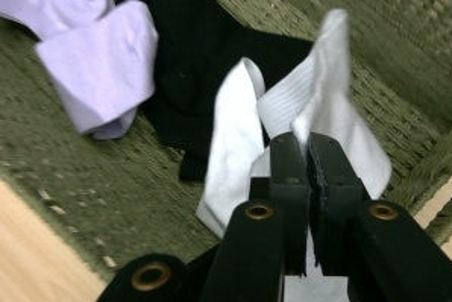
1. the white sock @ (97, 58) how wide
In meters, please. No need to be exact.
I'd say 0.08 m.
